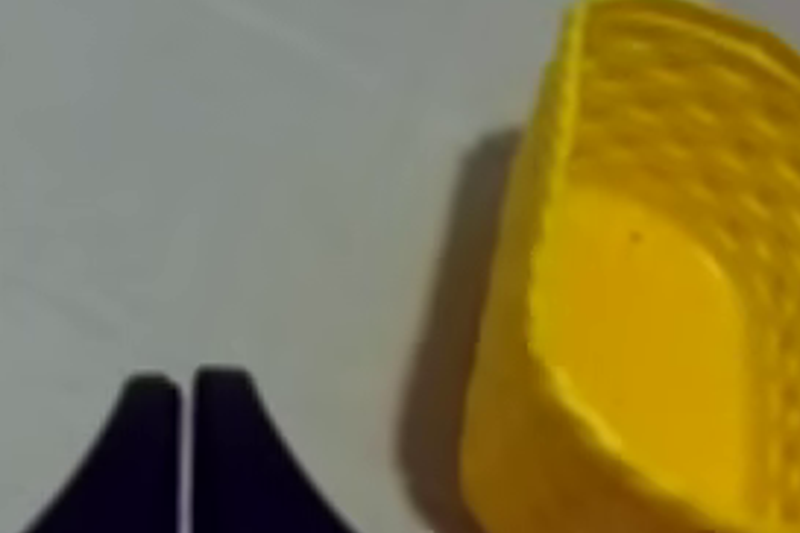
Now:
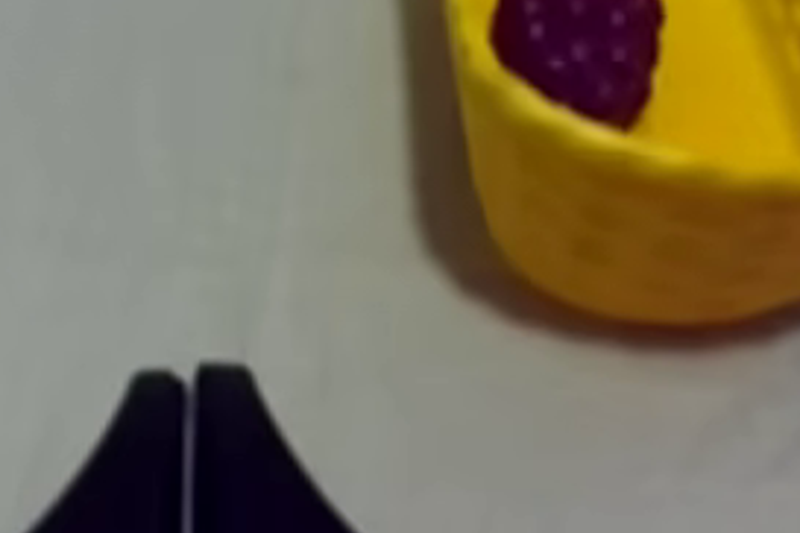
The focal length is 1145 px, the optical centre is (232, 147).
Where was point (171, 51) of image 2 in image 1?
[231, 179]
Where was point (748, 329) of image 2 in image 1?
out of view
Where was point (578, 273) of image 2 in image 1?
out of view
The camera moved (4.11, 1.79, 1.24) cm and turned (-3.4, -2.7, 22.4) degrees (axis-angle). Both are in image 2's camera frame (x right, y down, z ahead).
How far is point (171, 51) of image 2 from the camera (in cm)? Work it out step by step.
Match in image 1: (231, 179)
Lens distortion: small
Corrected for the turn = (231, 179) rotated by (3.4, 2.7, -22.4) degrees = (283, 100)
Shift in x = 283 - 171 = 112 px
Pixels from centre = 283 - 232 = 51 px
Depth = (focal length * move right - pixels from centre * move ahead) / shift = (1145 * 4.11 - 51 * 1.24) / 112 = (4705.95 - 63.24) / 112 = 4642.71 / 112 = 41.5 cm
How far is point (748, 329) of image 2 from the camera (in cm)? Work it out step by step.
Match in image 1: out of view, so can't triangulate
Depth by eye: about 33.7 cm
